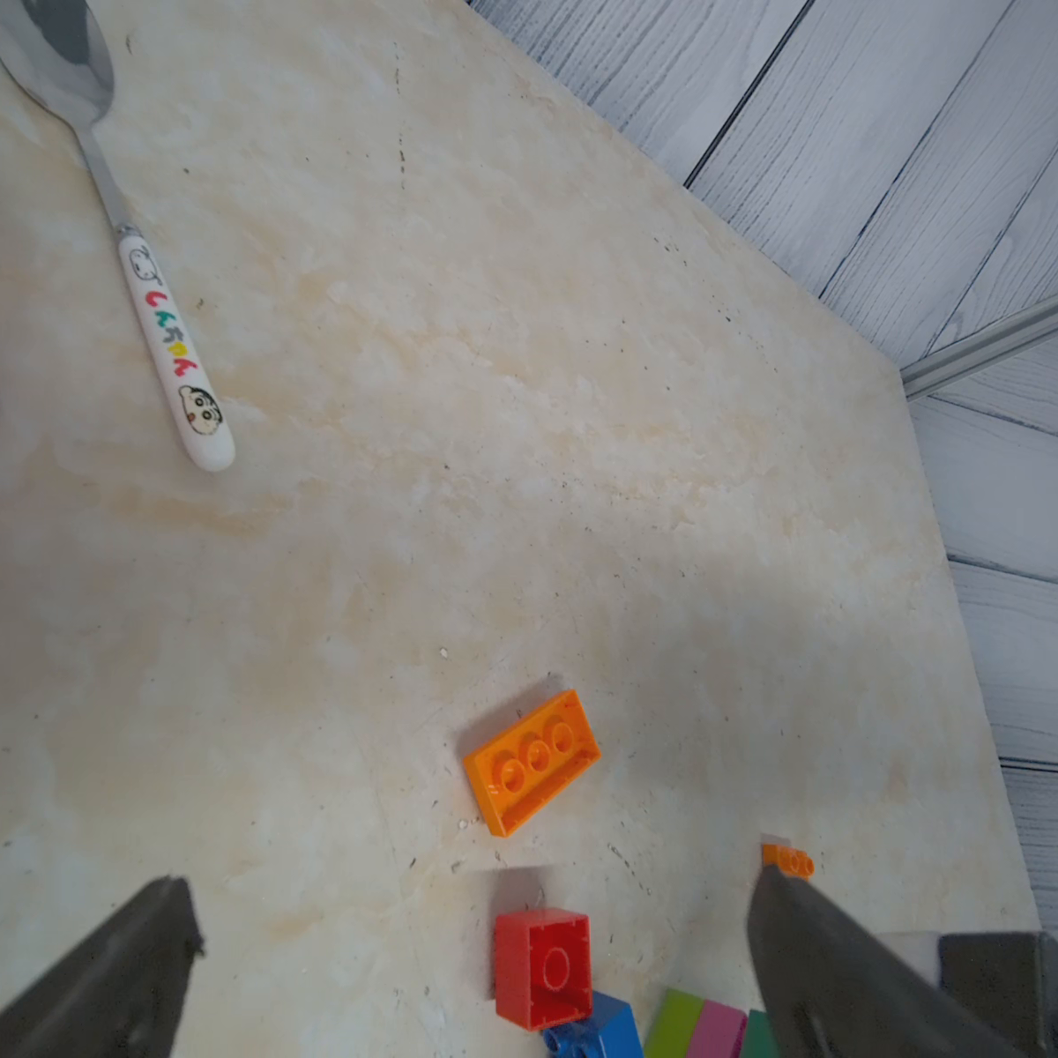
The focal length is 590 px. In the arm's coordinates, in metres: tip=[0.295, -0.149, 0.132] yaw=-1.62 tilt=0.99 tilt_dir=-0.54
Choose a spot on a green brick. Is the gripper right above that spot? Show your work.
Green brick: at (677, 1019)
Going straight down, the gripper lands at: (234, 849)
Error right in the image: about 0.195 m
Error up in the image: about -0.070 m
Image right, in the arm's axes = (cos(yaw), sin(yaw)) = (cos(-1.62), sin(-1.62)) = (-0.049, -0.999)
Image up, in the arm's axes = (-sin(yaw), cos(yaw)) = (0.999, -0.049)
Move = error right * image right + error up * image up = 0.195 * (-0.049, -0.999) + (-0.070) * (0.999, -0.049) = (-0.079, -0.191) m
Goal = tip + move = (0.295, -0.149) + (-0.079, -0.191) = (0.216, -0.340) m
Distance to move = sqrt((-0.079)^2 + (-0.191)^2) = 0.207 m
Lined up (within 0.02 m)? 0.207 >= 0.02, so no
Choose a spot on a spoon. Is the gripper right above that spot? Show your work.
Spoon: at (48, 41)
Going straight down, the gripper lands at: (234, 849)
Error right in the image: about -0.100 m
Error up in the image: about 0.242 m
Image right, in the arm's axes = (cos(yaw), sin(yaw)) = (cos(-1.62), sin(-1.62)) = (-0.049, -0.999)
Image up, in the arm's axes = (-sin(yaw), cos(yaw)) = (0.999, -0.049)
Move = error right * image right + error up * image up = -0.100 * (-0.049, -0.999) + 0.242 * (0.999, -0.049) = (0.247, 0.088) m
Goal = tip + move = (0.295, -0.149) + (0.247, 0.088) = (0.542, -0.061) m
Distance to move = sqrt(0.247^2 + 0.088^2) = 0.262 m
Lined up (within 0.02 m)? 0.262 >= 0.02, so no
